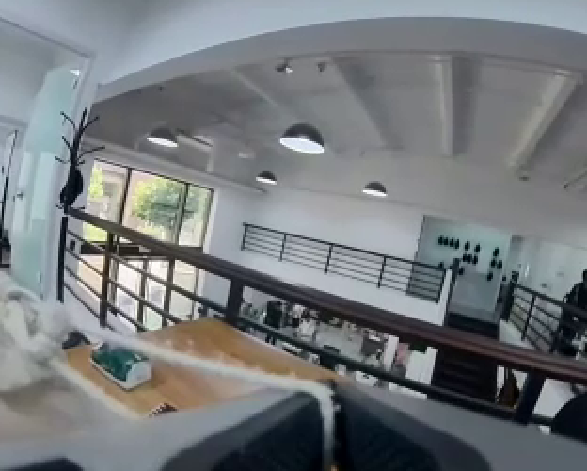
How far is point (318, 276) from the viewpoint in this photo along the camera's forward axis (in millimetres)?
7015

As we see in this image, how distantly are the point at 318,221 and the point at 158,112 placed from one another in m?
4.33

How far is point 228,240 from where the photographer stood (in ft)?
25.96

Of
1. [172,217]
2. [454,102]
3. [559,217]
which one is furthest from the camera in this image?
[172,217]

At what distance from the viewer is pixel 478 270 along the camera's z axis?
553.3 centimetres

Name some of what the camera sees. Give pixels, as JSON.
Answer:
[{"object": "cord", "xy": [209, 366]}]

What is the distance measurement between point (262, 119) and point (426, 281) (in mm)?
5104

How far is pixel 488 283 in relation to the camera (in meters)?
5.40

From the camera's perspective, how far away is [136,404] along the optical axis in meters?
0.58

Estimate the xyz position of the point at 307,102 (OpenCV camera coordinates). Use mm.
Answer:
(209, -2394, 4877)

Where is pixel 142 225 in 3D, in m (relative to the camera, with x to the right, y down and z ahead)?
(-3.652, -0.265, 6.600)

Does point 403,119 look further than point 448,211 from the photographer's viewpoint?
No

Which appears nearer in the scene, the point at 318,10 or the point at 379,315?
the point at 379,315

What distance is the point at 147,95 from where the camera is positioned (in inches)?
192.33

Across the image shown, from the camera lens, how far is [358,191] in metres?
6.71

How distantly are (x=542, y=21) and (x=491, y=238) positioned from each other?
6.06 metres

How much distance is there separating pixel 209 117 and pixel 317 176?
2.93 meters

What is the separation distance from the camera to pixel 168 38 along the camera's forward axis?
1743 millimetres
